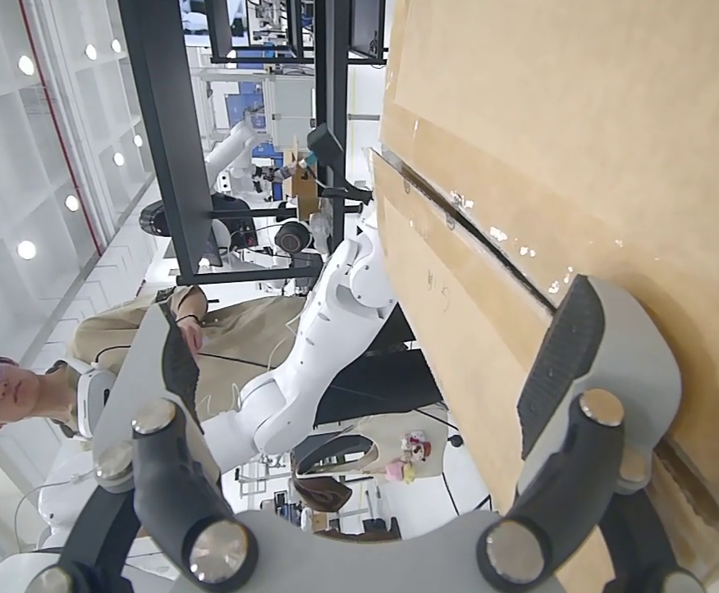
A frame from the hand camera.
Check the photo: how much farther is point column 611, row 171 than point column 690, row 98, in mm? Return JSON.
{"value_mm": 22}
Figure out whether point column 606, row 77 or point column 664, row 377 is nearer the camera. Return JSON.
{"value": "point column 664, row 377"}
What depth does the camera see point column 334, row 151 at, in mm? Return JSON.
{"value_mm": 463}
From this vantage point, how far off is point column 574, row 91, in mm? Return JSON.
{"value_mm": 110}
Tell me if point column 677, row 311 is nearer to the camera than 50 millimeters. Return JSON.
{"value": false}
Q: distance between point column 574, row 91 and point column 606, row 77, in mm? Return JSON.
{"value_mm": 12}
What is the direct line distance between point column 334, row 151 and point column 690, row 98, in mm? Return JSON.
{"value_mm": 419}
